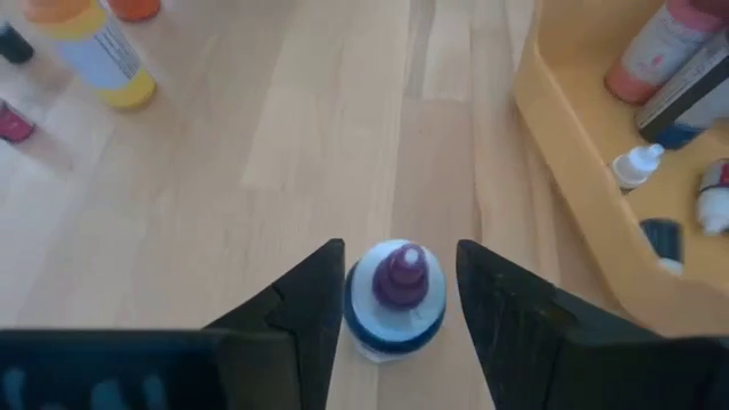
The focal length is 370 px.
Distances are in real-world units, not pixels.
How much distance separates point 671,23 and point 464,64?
11.1 centimetres

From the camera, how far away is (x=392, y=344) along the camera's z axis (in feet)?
0.376

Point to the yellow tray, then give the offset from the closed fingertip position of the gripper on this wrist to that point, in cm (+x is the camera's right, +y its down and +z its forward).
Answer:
[570,125], offset (9.0, -5.6, 7.1)

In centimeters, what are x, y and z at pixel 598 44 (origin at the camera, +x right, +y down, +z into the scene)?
(14.4, -9.7, 22.5)

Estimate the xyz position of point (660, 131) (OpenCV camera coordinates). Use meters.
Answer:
(0.175, -0.042, 0.216)

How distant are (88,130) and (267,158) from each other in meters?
0.118

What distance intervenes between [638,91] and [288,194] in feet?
0.716

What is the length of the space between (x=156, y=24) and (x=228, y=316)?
0.945ft

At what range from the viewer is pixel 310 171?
21.7 centimetres

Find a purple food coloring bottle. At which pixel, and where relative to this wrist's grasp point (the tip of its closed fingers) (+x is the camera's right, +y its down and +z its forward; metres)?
(394, 298), offset (-0.001, 0.011, 0.003)

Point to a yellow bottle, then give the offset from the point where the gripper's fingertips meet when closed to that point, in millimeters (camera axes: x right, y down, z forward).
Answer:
(98,51), offset (-156, -101, 91)

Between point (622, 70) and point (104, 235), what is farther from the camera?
point (622, 70)

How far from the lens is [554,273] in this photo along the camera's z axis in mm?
191

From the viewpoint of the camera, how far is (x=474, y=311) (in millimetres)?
93

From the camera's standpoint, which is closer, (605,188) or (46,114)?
(605,188)

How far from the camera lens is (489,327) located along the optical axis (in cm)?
8.5

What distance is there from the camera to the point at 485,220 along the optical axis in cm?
20.4

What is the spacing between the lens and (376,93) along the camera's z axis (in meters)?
0.243

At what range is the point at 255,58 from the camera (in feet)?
0.844

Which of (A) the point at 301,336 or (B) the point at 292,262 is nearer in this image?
(A) the point at 301,336
